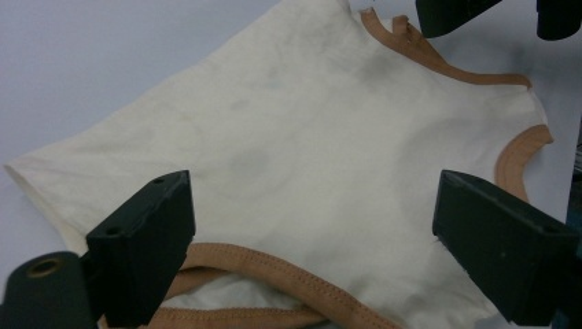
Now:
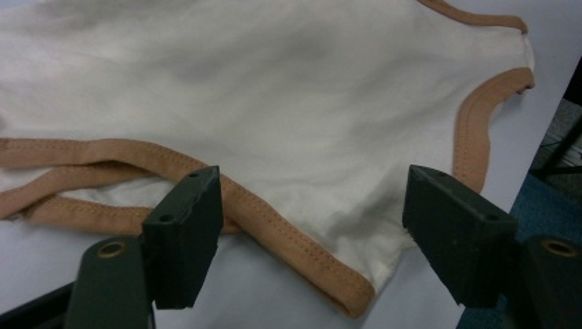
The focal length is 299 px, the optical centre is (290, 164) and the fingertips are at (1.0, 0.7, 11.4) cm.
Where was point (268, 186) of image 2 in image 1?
[343, 274]
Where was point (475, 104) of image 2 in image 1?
[506, 167]
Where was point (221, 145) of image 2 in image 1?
[289, 238]
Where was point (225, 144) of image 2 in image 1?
[293, 236]
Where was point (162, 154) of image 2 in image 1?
[243, 255]
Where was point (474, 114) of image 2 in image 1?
[508, 177]
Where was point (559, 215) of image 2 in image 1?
out of view
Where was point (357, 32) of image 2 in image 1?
[382, 106]
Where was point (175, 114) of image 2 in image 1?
[241, 211]
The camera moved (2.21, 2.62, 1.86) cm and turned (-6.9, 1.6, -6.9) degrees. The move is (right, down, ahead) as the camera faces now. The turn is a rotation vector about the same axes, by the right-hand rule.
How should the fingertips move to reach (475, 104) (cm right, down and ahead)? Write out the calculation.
Same point in image 1: (506, 167)
Lens distortion: small
Corrected for the turn = (506, 167) rotated by (6.9, -1.6, 6.9) degrees = (494, 156)
Shift in y = 156 - 104 = 52 px
Pixels from centre = 156 - 164 = -8 px
Depth = (focal length * move down - pixels from centre * move ahead) / shift = (299 * 2.62 - (-8) * 1.86) / 52 = (783.38 - (-14.88)) / 52 = 798.26 / 52 = 15.4 cm
Right of the camera = (x - centre x) * depth / focal length = (475 - 290) * 15.4 / 299 = 9.5 cm
Down from the camera = (y - centre y) * depth / focal length = (104 - 164) * 15.4 / 299 = -3.1 cm
Offset = (right, down, depth) - fingertips = (9.5, -3.1, 15.4) - (1.0, 0.7, 11.4) = (8.5, -3.8, 4.0) cm
Between the fingers? no
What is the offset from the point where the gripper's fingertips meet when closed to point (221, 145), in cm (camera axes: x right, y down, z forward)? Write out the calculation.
Same point in image 1: (289, 238)
Lens distortion: small
Corrected for the turn = (289, 238) rotated by (6.9, -1.6, 6.9) degrees = (274, 200)
Shift in y = 200 - 145 = 55 px
Pixels from centre = 200 - 164 = 36 px
Depth = (focal length * move down - pixels from centre * move ahead) / shift = (299 * 2.62 - 36 * 1.86) / 55 = (783.38 - 66.96) / 55 = 716.42 / 55 = 13.0 cm
Right of the camera = (x - centre x) * depth / focal length = (221 - 290) * 13.0 / 299 = -3.0 cm
Down from the camera = (y - centre y) * depth / focal length = (145 - 164) * 13.0 / 299 = -0.8 cm
Offset = (right, down, depth) - fingertips = (-3.0, -0.8, 13.0) - (1.0, 0.7, 11.4) = (-4.0, -1.5, 1.6) cm
Between the fingers? no
